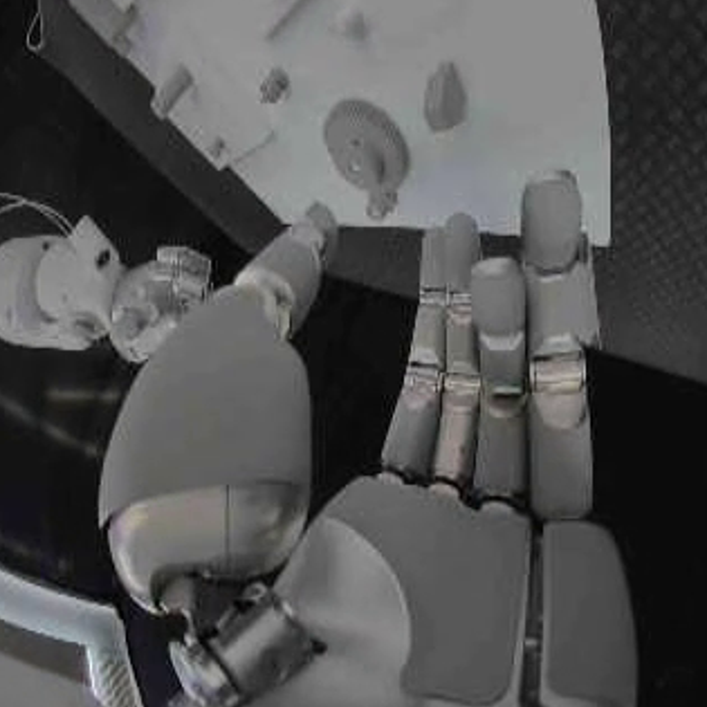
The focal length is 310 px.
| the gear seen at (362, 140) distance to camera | 6.3 inches. |
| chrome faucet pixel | Not in frame. |
